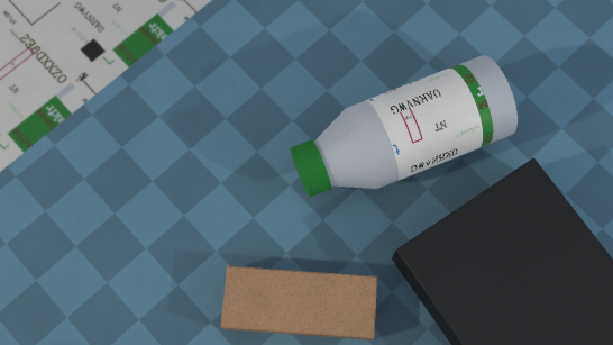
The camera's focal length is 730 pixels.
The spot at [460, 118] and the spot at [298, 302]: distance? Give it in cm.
~13.3 cm
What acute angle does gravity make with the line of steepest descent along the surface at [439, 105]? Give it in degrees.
~89°
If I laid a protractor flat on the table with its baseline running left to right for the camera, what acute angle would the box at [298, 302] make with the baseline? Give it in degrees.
~4°
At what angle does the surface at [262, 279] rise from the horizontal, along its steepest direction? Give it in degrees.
~0°
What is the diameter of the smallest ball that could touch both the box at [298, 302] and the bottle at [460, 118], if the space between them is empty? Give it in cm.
~4.1 cm
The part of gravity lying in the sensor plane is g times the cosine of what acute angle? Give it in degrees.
~73°
